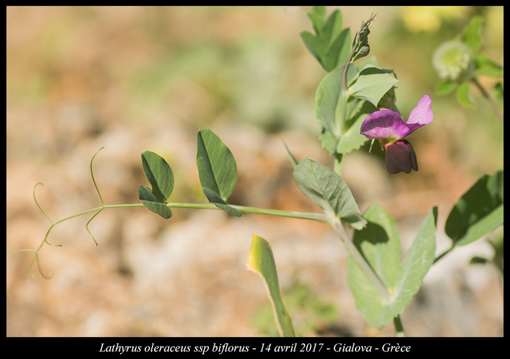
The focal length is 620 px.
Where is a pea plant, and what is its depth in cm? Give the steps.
Location: (341, 132)
Edges: (36, 186), (502, 186)
Size in pixels = 502 - 36 = 466 px
True size: about 14.3 cm
Distance = focal length * true size / size in pixels = 620 * 14.3 / 466 = 19.0 cm
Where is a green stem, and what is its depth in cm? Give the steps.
Location: (173, 204)
Edges: (12, 250), (324, 214)
Size in pixels = sqrt((324 - 12)^2 + (250 - 214)^2) = 314 px
True size: about 9.1 cm
Distance = focal length * true size / size in pixels = 620 * 9.1 / 314 = 18.0 cm
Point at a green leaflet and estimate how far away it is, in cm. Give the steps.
Location: (388, 265)
Edges: (371, 325), (433, 208)
Size in pixels = sqrt((433 - 371)^2 + (325 - 208)^2) = 132 px
True size: about 4.5 cm
Distance = focal length * true size / size in pixels = 620 * 4.5 / 132 = 21.1 cm
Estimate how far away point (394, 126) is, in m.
0.173
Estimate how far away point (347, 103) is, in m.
0.192
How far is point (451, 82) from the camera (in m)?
0.250
